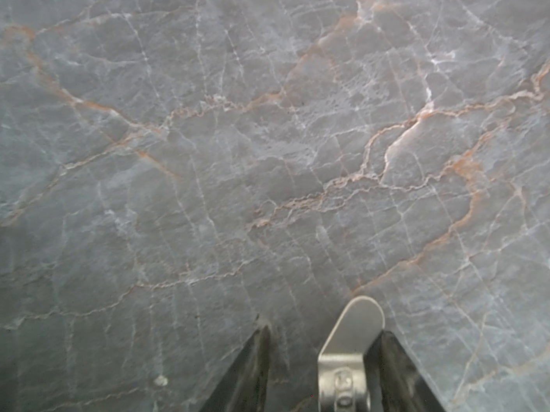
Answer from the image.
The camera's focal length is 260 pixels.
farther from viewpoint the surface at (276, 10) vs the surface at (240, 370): surface at (276, 10)
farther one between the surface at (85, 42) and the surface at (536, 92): surface at (85, 42)
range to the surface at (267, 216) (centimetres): 11.0
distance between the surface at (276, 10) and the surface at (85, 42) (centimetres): 8.9
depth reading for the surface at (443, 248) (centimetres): 9.5
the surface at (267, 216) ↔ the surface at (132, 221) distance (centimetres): 5.6
